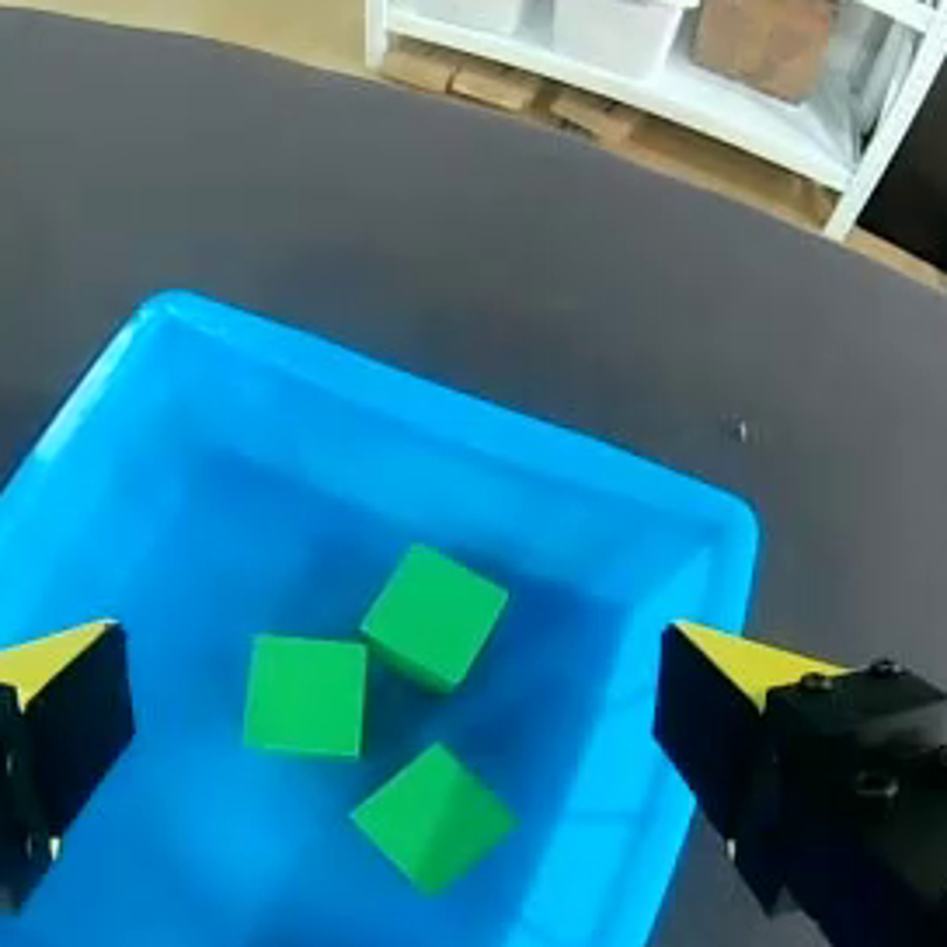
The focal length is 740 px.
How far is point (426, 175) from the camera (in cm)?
32.9
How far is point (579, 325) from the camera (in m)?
0.285
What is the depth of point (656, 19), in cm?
122.9
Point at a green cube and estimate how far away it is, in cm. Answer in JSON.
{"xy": [433, 617], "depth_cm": 18.3}
